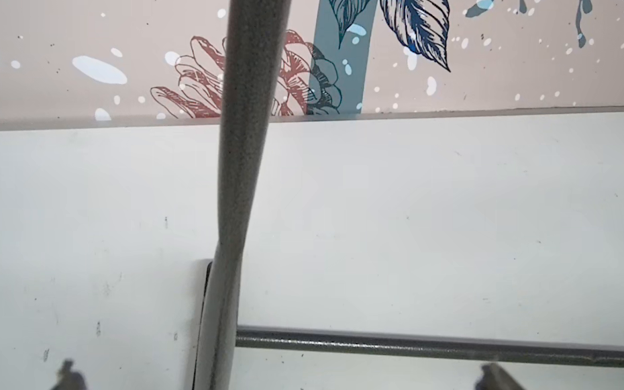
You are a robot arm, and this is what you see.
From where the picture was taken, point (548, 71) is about 0.756 metres away.
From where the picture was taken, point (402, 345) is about 0.415 metres away.
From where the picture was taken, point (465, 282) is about 0.482 metres away.
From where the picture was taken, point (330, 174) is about 0.552 metres away.
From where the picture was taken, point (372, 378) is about 0.397 metres away.
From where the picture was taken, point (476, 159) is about 0.624 metres away.
